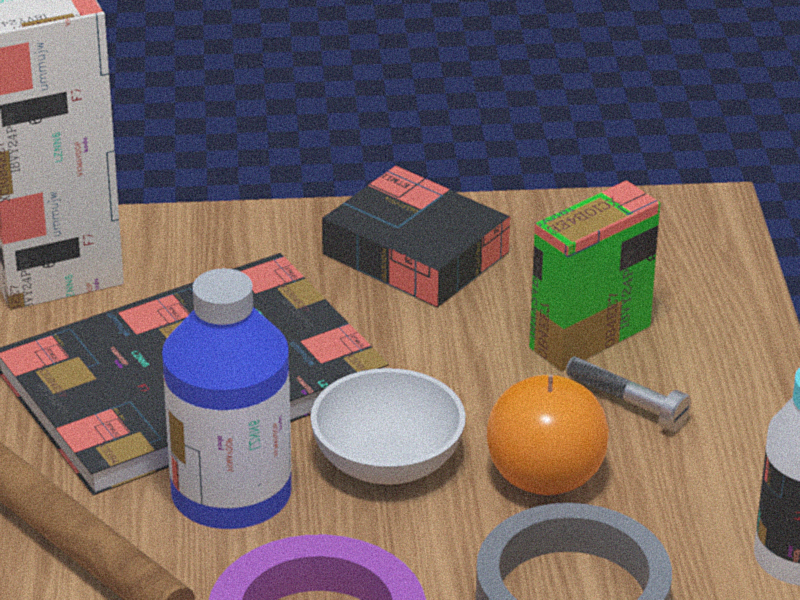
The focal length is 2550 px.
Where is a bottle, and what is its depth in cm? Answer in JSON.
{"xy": [227, 407], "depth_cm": 129.3}
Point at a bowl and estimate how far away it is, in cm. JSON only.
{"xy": [388, 424], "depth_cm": 140.5}
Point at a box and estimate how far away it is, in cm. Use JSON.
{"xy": [593, 274], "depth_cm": 142.5}
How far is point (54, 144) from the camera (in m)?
1.44
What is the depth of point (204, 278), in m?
1.29
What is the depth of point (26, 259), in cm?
147.8
